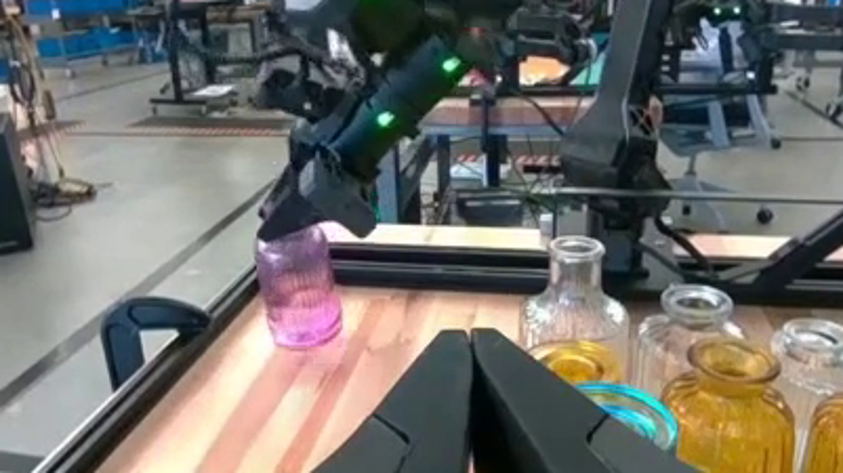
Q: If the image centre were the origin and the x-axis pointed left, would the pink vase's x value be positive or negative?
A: Positive
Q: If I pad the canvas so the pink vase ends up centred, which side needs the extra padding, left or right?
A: Left
